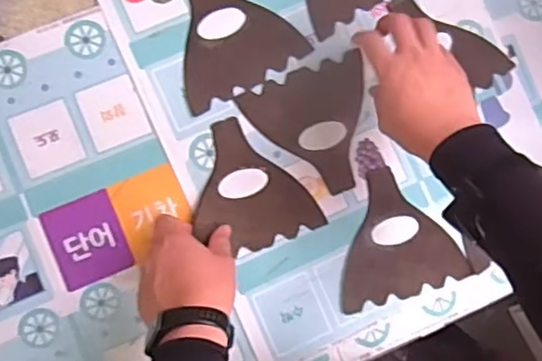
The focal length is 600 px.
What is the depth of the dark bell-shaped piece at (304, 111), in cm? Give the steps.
Edge pixels: (349, 50), (348, 190)
True span ≈ 14.6 cm
Span in pixels = √((349 - 348)² + (190 - 50)²) = 140 px
Depth = focal length × true span / span in pixels = 600 × 14.6 / 140 = 62.6 cm
